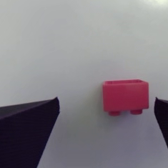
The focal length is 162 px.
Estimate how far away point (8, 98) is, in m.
0.14
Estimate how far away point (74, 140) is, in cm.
13.6
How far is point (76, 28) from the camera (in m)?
0.14
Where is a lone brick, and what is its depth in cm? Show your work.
Position in the image: (124, 96)
Edges: (102, 98), (148, 96)
Size in pixels = √((148 - 102)² + (98 - 96)²) = 46 px
Physical size ≈ 3.2 cm
Distance from the camera = focal length · physical size / size in pixels = 162 · 3.2 / 46 = 11.3 cm
